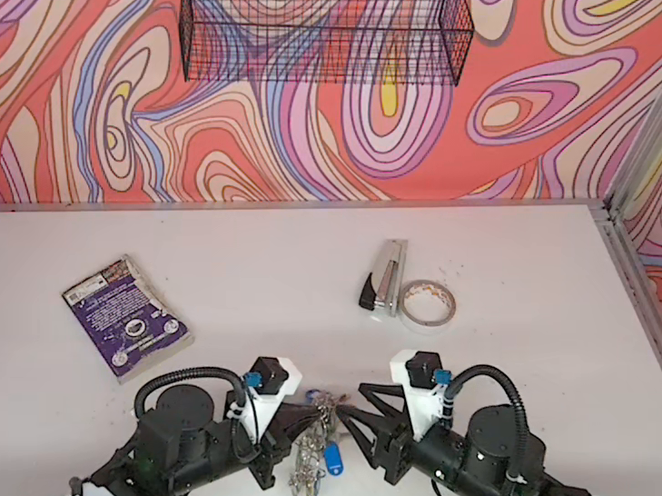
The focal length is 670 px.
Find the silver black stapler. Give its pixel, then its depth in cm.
(381, 291), 109.1 cm
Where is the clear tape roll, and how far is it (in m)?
(426, 302), 1.097 m
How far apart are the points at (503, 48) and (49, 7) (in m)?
0.700
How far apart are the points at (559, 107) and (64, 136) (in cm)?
85.8
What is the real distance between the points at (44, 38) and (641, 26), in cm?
92.1
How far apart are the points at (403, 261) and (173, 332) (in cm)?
40.7
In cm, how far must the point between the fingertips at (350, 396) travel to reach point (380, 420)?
7.7
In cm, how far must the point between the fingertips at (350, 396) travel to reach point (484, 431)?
19.3
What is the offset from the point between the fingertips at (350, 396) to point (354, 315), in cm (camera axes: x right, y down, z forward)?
4.0, -7.7, 29.2
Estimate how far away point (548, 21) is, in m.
1.026
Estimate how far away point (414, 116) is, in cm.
115.6
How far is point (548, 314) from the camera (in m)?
1.088
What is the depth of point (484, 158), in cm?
122.5
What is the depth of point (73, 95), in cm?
110.4
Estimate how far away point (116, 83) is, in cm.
108.8
